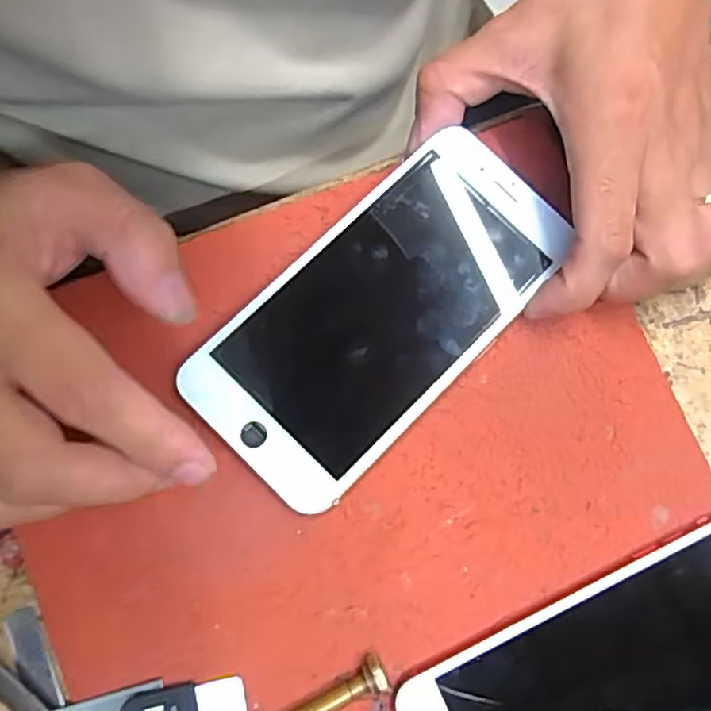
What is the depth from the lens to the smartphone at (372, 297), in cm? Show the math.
Opposite edges: (237, 455), (519, 175)
True size across the view: about 15.6 cm
Size in pixels = sqrt((519 - 237)^2 + (455 - 175)^2) = 397 px
Focal length: about 640 px
Distance = focal length * true size / size in pixels = 640 * 15.6 / 397 = 25.1 cm
